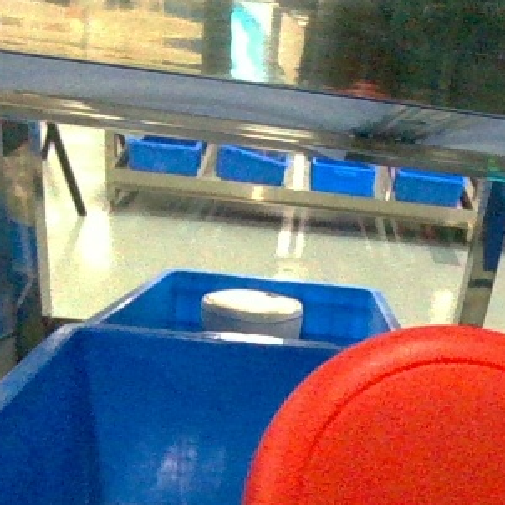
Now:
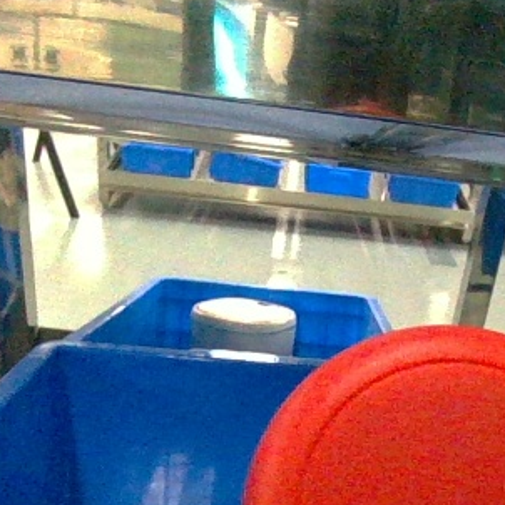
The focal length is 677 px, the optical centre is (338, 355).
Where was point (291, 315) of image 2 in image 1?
[298, 306]
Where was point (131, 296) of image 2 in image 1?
[142, 287]
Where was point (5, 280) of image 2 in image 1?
[21, 272]
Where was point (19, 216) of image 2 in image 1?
[35, 211]
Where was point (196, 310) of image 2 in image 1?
[206, 300]
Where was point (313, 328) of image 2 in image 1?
[319, 319]
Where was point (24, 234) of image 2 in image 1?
[40, 228]
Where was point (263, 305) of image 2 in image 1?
[270, 296]
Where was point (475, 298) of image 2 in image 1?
[476, 293]
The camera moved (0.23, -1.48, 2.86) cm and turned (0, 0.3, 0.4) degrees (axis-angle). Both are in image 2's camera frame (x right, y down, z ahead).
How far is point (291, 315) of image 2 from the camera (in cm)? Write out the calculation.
Same point in image 1: (298, 306)
Lens distortion: small
Corrected for the turn = (298, 306) rotated by (0, -0.3, -0.4) degrees = (294, 306)
Shift in y = 306 - 315 = -9 px, too small to triangulate
Depth by eye ~ 95.0 cm
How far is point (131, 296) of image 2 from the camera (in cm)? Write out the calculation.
Same point in image 1: (142, 287)
Lens distortion: small
Corrected for the turn = (142, 287) rotated by (0, -0.3, -0.4) degrees = (138, 288)
Shift in y = 288 - 296 = -8 px, too small to triangulate
Depth by eye ~ 83.9 cm
